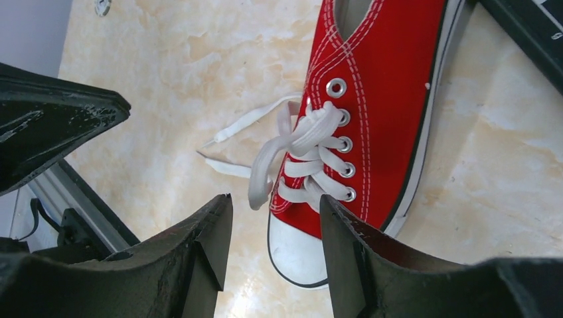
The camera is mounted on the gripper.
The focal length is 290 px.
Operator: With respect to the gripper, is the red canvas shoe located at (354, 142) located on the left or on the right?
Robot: Right.
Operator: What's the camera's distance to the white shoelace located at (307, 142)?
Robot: 6.0 inches.
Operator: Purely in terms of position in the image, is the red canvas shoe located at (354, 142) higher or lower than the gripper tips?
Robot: Higher.
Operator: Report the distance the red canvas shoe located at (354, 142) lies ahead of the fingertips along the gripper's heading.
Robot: 1.0 inches.
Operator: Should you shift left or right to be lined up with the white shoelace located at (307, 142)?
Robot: Right.
